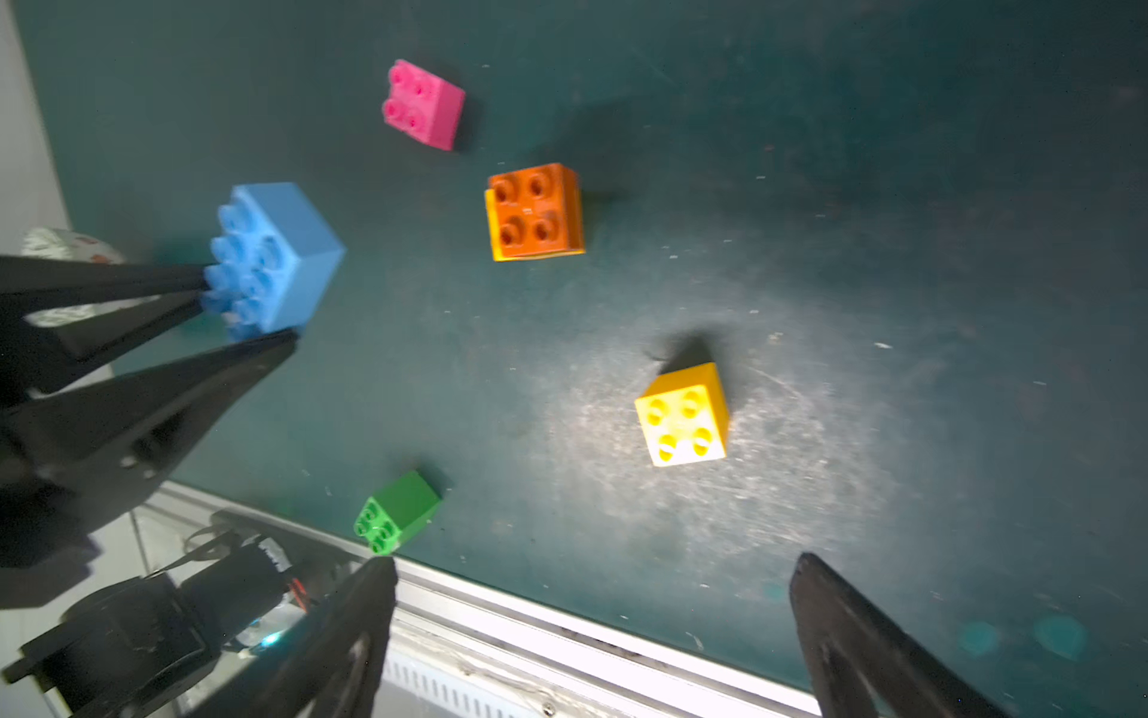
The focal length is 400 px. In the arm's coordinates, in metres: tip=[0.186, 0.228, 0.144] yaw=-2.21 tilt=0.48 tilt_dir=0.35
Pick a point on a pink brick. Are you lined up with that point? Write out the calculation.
Pink brick: pixel (424, 103)
Where the gripper would land: (670, 431)
Offset right in the picture ≈ -0.145 m
Offset up in the picture ≈ 0.149 m
Picture right, in the arm's axes = (cos(yaw), sin(yaw)) = (cos(-2.21), sin(-2.21)) = (-0.597, -0.803)
Picture up, in the arm's axes = (-sin(yaw), cos(yaw)) = (0.803, -0.597)
Move = offset right × picture right + offset up × picture up = -0.145 × (-0.597, -0.803) + 0.149 × (0.803, -0.597) = (0.206, 0.027) m
New position = tip + move = (0.186, 0.228) + (0.206, 0.027) = (0.392, 0.255) m
Distance to move = √(0.206² + 0.027²) = 0.208 m
Lined up (within 0.02 m)? 0.208 ≥ 0.02, so no
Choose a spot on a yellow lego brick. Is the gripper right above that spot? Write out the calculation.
Yellow lego brick: pixel (683, 414)
Where the gripper would land: (670, 431)
Offset right in the picture ≈ 0.006 m
Offset up in the picture ≈ 0.009 m
Picture right, in the arm's axes = (cos(yaw), sin(yaw)) = (cos(-2.21), sin(-2.21)) = (-0.597, -0.803)
Picture up, in the arm's axes = (-sin(yaw), cos(yaw)) = (0.803, -0.597)
Move = offset right × picture right + offset up × picture up = 0.006 × (-0.597, -0.803) + 0.009 × (0.803, -0.597) = (0.004, -0.010) m
New position = tip + move = (0.186, 0.228) + (0.004, -0.010) = (0.190, 0.218) m
Distance to move = √(0.004² + (-0.010)²) = 0.011 m
Lined up (within 0.02 m)? 0.011 < 0.02, so yes
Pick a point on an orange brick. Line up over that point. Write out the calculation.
Orange brick: pixel (532, 198)
Where the gripper would land: (670, 431)
Offset right in the picture ≈ -0.054 m
Offset up in the picture ≈ 0.093 m
Picture right, in the arm's axes = (cos(yaw), sin(yaw)) = (cos(-2.21), sin(-2.21)) = (-0.597, -0.803)
Picture up, in the arm's axes = (-sin(yaw), cos(yaw)) = (0.803, -0.597)
Move = offset right × picture right + offset up × picture up = -0.054 × (-0.597, -0.803) + 0.093 × (0.803, -0.597) = (0.107, -0.012) m
New position = tip + move = (0.186, 0.228) + (0.107, -0.012) = (0.293, 0.216) m
Distance to move = √(0.107² + (-0.012)²) = 0.108 m
Already lined up (within 0.02 m)? 0.108 ≥ 0.02, so no
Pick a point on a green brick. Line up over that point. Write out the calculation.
Green brick: pixel (396, 512)
Where the gripper would land: (670, 431)
Offset right in the picture ≈ -0.188 m
Offset up in the picture ≈ -0.090 m
Picture right, in the arm's axes = (cos(yaw), sin(yaw)) = (cos(-2.21), sin(-2.21)) = (-0.597, -0.803)
Picture up, in the arm's axes = (-sin(yaw), cos(yaw)) = (0.803, -0.597)
Move = offset right × picture right + offset up × picture up = -0.188 × (-0.597, -0.803) + (-0.090) × (0.803, -0.597) = (0.040, 0.205) m
New position = tip + move = (0.186, 0.228) + (0.040, 0.205) = (0.226, 0.433) m
Distance to move = √(0.040² + 0.205²) = 0.209 m
Already lined up (within 0.02 m)? 0.209 ≥ 0.02, so no
